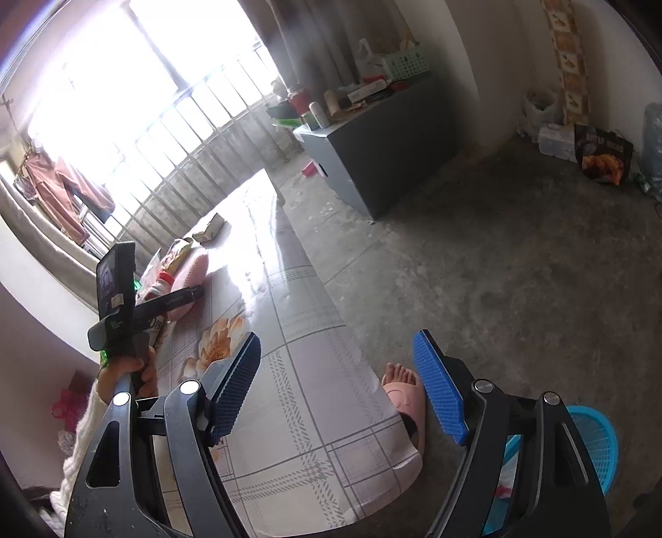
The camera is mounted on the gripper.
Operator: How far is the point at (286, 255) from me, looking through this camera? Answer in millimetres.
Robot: Estimated at 290 millimetres.
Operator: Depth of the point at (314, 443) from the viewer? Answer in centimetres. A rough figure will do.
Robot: Around 14 centimetres.
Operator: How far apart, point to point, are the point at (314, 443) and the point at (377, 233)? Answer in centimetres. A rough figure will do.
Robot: 85 centimetres
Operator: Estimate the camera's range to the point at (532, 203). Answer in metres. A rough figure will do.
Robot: Around 0.66 metres.
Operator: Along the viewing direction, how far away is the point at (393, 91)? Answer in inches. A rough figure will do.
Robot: The point at (393, 91) sits about 29 inches away.
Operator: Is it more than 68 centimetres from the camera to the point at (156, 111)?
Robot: Yes.
